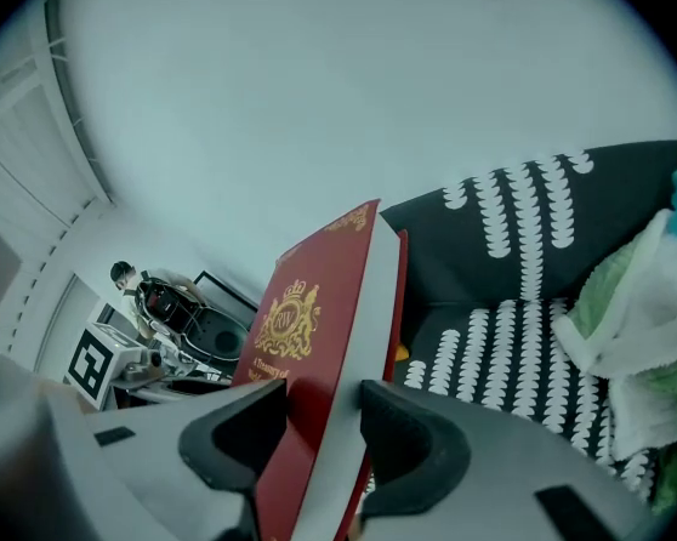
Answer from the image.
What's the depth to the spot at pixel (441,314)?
44.0 cm

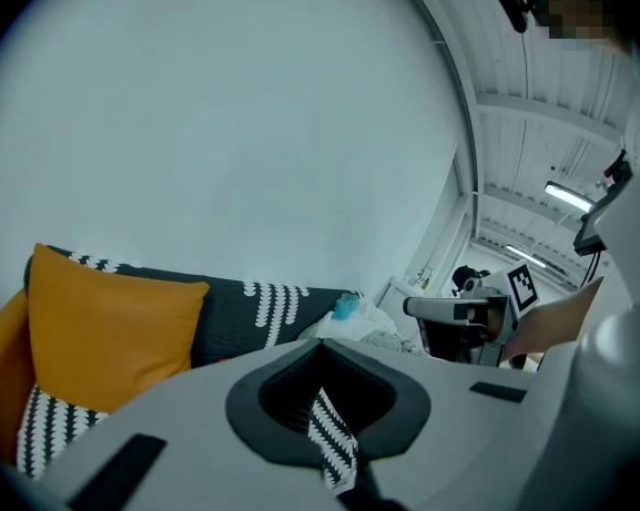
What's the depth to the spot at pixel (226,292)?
49.5 cm

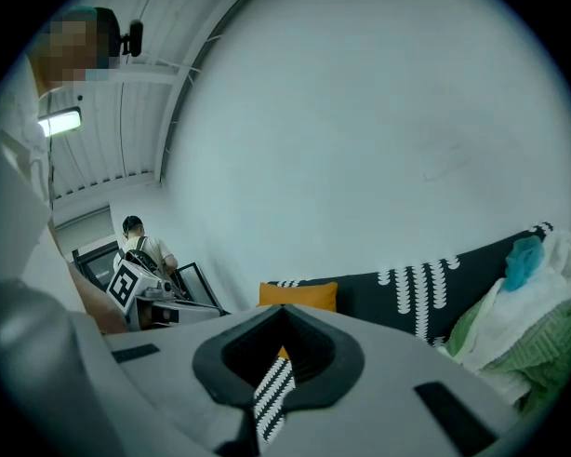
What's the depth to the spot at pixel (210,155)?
90.7 cm

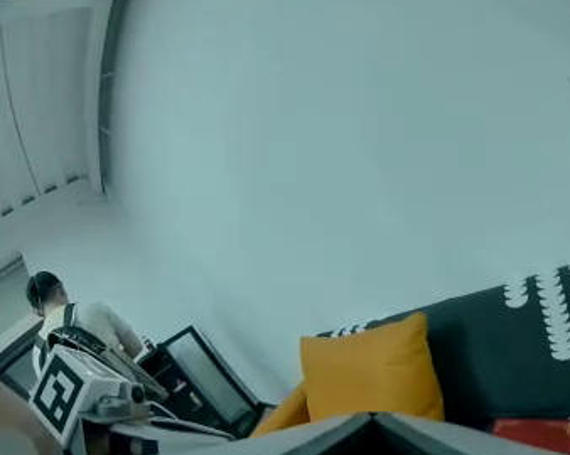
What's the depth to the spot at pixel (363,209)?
56.0 cm

